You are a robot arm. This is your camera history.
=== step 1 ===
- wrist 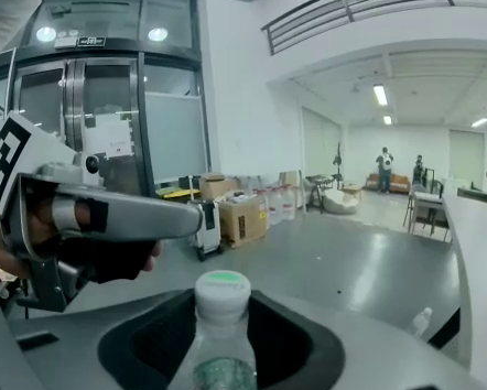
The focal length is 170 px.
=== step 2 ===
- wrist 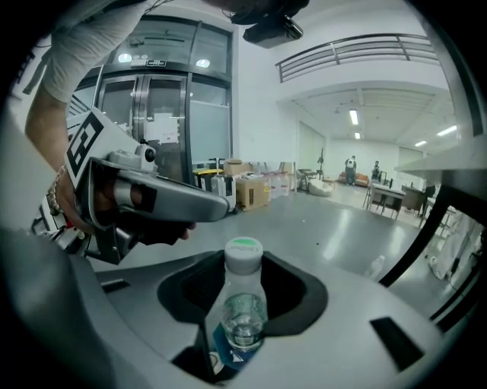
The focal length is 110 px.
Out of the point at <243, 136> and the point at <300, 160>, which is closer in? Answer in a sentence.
Of the point at <243, 136> and the point at <300, 160>, nearest the camera position is the point at <243, 136>.
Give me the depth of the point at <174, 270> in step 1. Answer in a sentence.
The photo places the point at <174, 270> in step 1 at a depth of 1.30 meters.
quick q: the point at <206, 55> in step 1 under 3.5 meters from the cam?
yes
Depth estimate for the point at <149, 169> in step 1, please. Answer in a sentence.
Seen from the camera, the point at <149, 169> in step 1 lies at a depth of 1.96 meters.
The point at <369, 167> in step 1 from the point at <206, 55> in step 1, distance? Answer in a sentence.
The estimated distance from the point at <206, 55> in step 1 to the point at <369, 167> in step 1 is 6.74 meters.
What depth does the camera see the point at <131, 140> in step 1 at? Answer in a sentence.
The photo places the point at <131, 140> in step 1 at a depth of 1.79 meters.
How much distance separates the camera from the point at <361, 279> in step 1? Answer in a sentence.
The point at <361, 279> in step 1 lies at roughly 1.08 meters from the camera.
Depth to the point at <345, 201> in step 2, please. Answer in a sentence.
The point at <345, 201> in step 2 lies at roughly 2.73 meters from the camera.
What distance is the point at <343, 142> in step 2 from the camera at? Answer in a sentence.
In camera coordinates, the point at <343, 142> in step 2 has a depth of 4.75 meters.
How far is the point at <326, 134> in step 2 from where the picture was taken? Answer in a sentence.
The point at <326, 134> in step 2 sits 5.19 meters from the camera.
